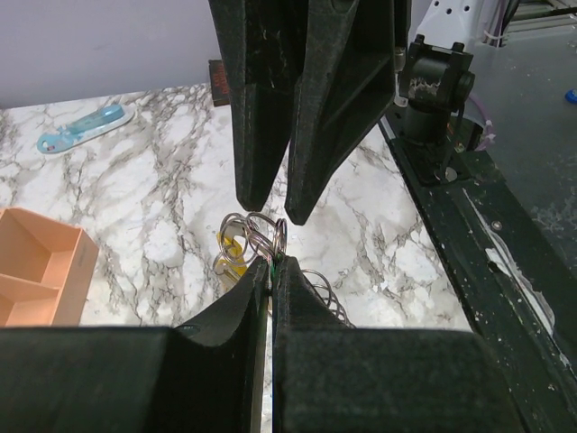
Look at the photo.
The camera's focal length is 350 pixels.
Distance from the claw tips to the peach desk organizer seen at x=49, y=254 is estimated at 42.2 centimeters.
